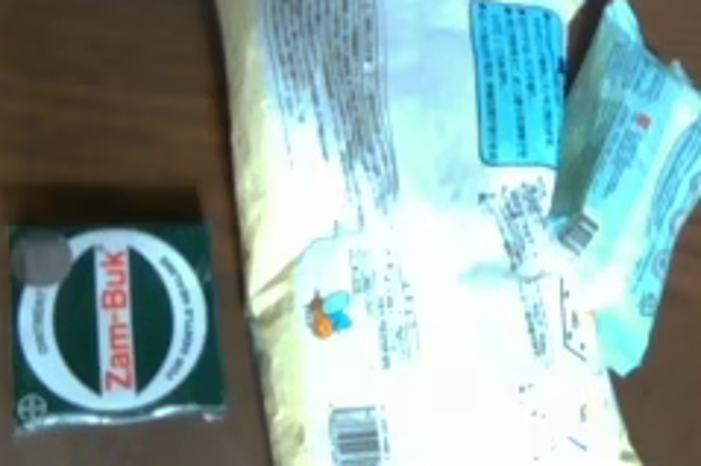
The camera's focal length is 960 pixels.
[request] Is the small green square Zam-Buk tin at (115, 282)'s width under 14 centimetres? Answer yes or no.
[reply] yes
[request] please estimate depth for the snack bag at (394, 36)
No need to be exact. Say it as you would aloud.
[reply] thirty centimetres
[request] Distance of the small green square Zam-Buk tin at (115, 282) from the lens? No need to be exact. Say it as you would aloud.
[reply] twenty-nine centimetres
